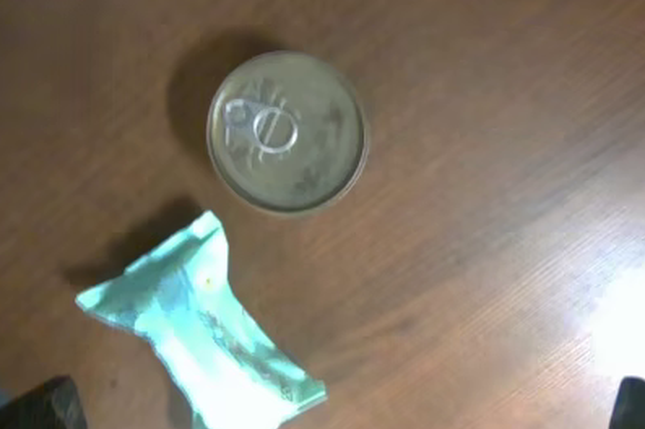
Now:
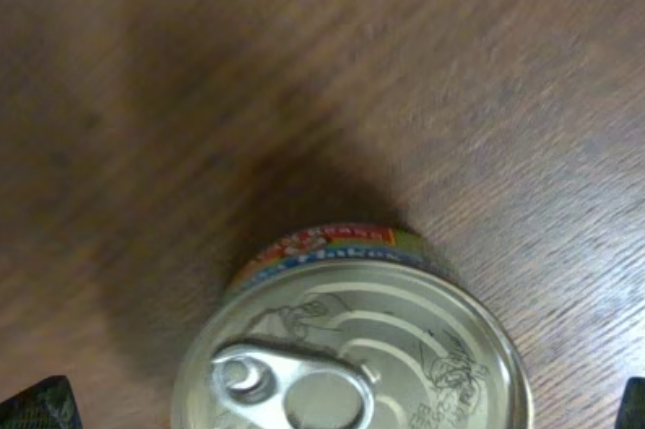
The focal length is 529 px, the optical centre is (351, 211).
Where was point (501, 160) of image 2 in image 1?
[362, 37]
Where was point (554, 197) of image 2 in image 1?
[390, 55]
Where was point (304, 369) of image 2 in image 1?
[268, 109]
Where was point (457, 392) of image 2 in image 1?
[335, 121]
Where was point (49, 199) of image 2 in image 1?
[152, 59]
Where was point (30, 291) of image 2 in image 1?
[139, 106]
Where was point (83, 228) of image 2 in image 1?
[167, 73]
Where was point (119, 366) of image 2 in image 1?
[181, 146]
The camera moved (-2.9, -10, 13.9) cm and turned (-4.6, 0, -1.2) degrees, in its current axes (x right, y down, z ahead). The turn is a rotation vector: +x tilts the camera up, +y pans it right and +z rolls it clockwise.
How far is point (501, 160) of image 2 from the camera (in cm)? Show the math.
Same point in image 1: (362, 37)
Lens distortion: small
Without the rotation = (362, 37) rotated by (4.6, 0, 1.2) degrees = (367, -11)
Shift in y = -11 - 160 = -171 px
Pixels from centre = -11 - 211 = -222 px
Depth = (focal length × move down - pixels from centre × move ahead) / shift = (529 × (-10) - (-222) × 13.9) / (-171) = (-5290 - (-3085.8)) / (-171) = -2204.2 / (-171) = 12.9 cm
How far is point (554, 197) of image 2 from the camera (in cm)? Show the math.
Same point in image 1: (390, 55)
Lens distortion: small
Without the rotation = (390, 55) rotated by (4.6, 0, 1.2) degrees = (395, 9)
Shift in y = 9 - 197 = -188 px
Pixels from centre = 9 - 211 = -202 px
Depth = (focal length × move down - pixels from centre × move ahead) / shift = (529 × (-10) - (-202) × 13.9) / (-188) = (-5290 - (-2807.8)) / (-188) = -2482.2 / (-188) = 13.2 cm
